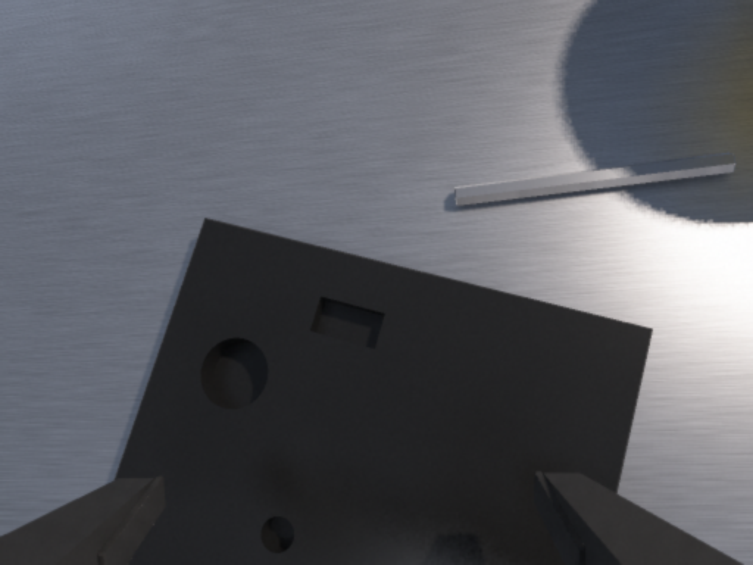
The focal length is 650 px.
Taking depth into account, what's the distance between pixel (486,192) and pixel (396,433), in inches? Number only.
2.8
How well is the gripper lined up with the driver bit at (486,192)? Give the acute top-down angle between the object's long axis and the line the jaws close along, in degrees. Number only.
3
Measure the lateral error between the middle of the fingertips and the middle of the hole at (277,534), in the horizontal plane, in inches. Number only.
1.2
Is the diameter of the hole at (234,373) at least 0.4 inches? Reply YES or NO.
YES.
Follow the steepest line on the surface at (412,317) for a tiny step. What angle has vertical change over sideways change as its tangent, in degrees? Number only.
0
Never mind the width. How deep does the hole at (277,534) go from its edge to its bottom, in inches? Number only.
0.3
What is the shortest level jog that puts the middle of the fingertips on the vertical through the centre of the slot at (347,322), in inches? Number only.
1.6
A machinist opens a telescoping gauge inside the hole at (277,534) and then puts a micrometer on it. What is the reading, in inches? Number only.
0.4
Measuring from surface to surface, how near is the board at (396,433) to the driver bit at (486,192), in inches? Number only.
0.9
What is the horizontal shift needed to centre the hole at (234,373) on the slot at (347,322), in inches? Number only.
1.4
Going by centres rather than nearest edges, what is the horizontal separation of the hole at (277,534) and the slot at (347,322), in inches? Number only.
2.3
